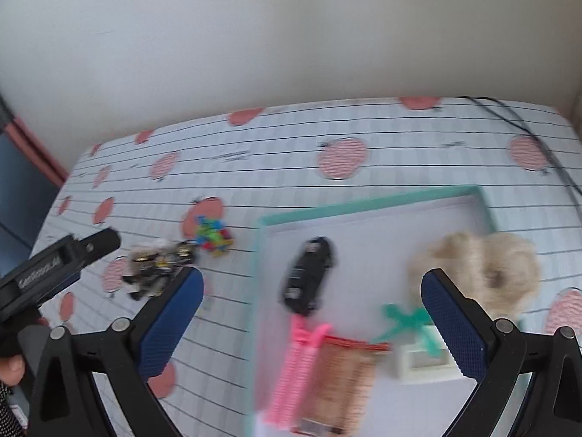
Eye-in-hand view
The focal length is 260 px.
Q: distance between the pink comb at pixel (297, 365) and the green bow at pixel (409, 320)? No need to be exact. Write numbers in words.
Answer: Ten centimetres
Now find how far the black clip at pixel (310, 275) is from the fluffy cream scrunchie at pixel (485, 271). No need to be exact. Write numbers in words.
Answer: Fifteen centimetres
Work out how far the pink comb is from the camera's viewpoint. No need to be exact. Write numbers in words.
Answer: Eighteen centimetres
